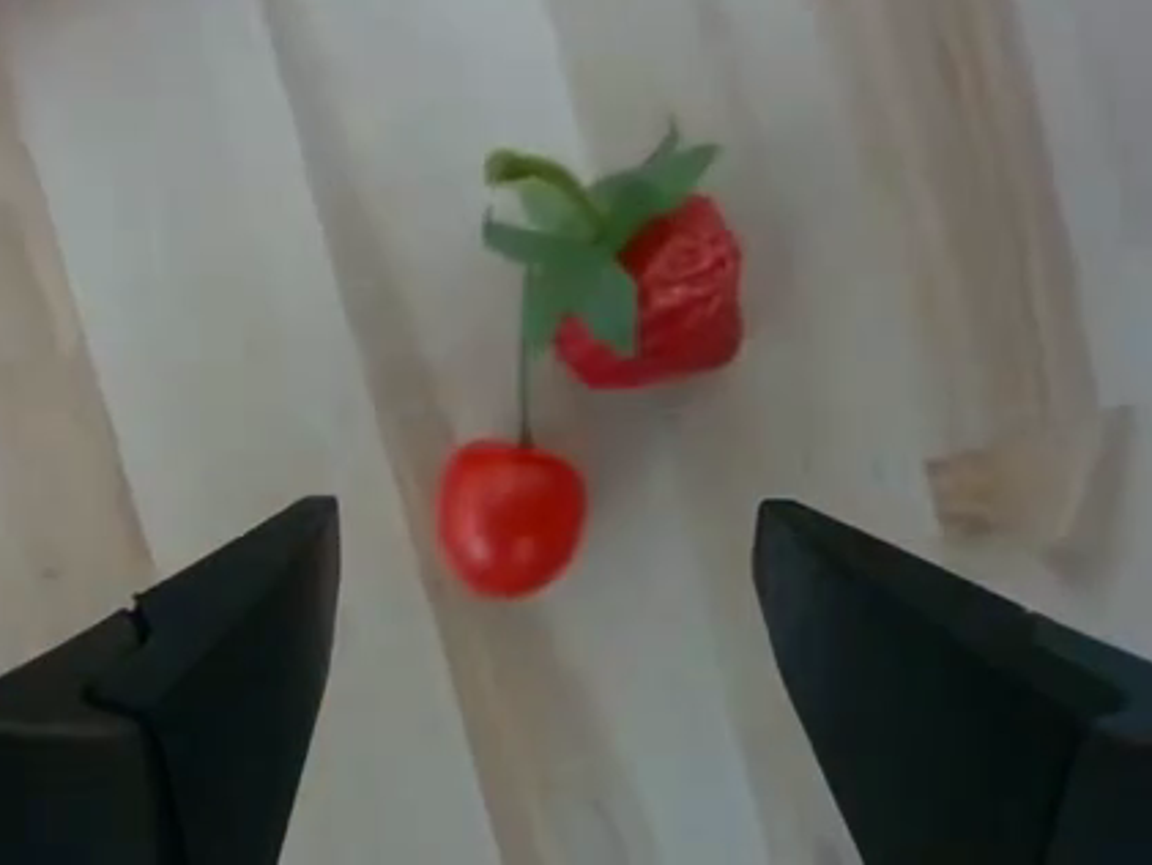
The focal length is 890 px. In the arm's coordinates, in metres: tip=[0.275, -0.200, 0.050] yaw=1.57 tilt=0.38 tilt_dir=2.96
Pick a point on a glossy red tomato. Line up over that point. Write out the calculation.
Glossy red tomato: at (513, 485)
Spot straight below the gripper: (526, 512)
Gap right in the picture: about -0.002 m
Gap up in the picture: about 0.004 m
Picture right, in the arm's axes = (cos(yaw), sin(yaw)) = (cos(1.57), sin(1.57)) = (0.001, 1.000)
Picture up, in the arm's axes = (-sin(yaw), cos(yaw)) = (-1.000, 0.001)
Move = gap right * picture right + gap up * picture up = -0.002 * (0.001, 1.000) + 0.004 * (-1.000, 0.001) = (-0.004, -0.002) m
New position = tip + move = (0.275, -0.200) + (-0.004, -0.002) = (0.271, -0.202) m
Distance to move = sqrt((-0.004)^2 + (-0.002)^2) = 0.004 m
Lined up to begin with (within 0.02 m)? 0.004 < 0.02, so yes
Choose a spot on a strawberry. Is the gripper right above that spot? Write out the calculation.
Strawberry: at (630, 253)
Spot straight below the gripper: (526, 512)
Gap right in the picture: about 0.013 m
Gap up in the picture: about 0.037 m
Picture right, in the arm's axes = (cos(yaw), sin(yaw)) = (cos(1.57), sin(1.57)) = (0.001, 1.000)
Picture up, in the arm's axes = (-sin(yaw), cos(yaw)) = (-1.000, 0.001)
Move = gap right * picture right + gap up * picture up = 0.013 * (0.001, 1.000) + 0.037 * (-1.000, 0.001) = (-0.037, 0.013) m
New position = tip + move = (0.275, -0.200) + (-0.037, 0.013) = (0.238, -0.187) m
Distance to move = sqrt((-0.037)^2 + 0.013^2) = 0.039 m
Lined up (within 0.02 m)? 0.039 >= 0.02, so no
